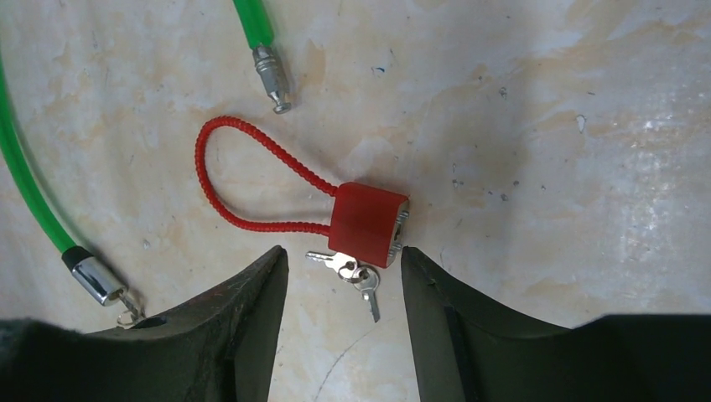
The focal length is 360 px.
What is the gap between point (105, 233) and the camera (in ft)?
0.97

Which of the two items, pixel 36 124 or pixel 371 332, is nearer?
pixel 371 332

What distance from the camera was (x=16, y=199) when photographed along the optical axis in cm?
35.3

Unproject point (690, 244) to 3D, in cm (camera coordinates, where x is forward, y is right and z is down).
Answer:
(12.9, 12.0, 1.5)

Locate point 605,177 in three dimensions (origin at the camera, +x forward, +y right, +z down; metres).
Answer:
(0.135, 0.094, -0.010)

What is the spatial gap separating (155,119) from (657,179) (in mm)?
266

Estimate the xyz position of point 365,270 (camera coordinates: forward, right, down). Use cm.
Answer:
(19.1, 0.5, 3.6)

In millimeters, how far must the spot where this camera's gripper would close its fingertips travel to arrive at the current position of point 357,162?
51

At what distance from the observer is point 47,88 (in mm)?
281

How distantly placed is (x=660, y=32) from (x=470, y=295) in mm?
110

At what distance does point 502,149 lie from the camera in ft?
0.49

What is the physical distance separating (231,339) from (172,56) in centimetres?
19.8

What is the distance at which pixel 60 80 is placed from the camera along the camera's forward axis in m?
0.27

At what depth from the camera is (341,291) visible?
0.20m

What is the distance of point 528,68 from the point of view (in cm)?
13.7

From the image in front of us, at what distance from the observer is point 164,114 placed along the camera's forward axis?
0.754 feet

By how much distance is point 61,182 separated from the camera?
0.31m

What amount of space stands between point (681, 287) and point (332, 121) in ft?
0.52

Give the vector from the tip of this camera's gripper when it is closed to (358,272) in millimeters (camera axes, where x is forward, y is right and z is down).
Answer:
(43, 5, 16)

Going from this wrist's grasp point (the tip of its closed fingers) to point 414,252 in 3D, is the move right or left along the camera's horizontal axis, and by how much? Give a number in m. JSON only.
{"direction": "right", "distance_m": 0.025}

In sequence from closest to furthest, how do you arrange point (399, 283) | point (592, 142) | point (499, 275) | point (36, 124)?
1. point (592, 142)
2. point (499, 275)
3. point (399, 283)
4. point (36, 124)

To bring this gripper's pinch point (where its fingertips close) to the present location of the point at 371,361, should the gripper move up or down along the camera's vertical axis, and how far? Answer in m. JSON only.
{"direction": "down", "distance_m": 0.070}

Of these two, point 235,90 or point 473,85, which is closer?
point 473,85

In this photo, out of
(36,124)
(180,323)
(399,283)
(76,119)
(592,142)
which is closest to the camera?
(180,323)

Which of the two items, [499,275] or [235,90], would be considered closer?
[499,275]

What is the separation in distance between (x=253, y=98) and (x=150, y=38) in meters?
0.09

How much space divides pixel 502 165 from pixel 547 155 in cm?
1.7
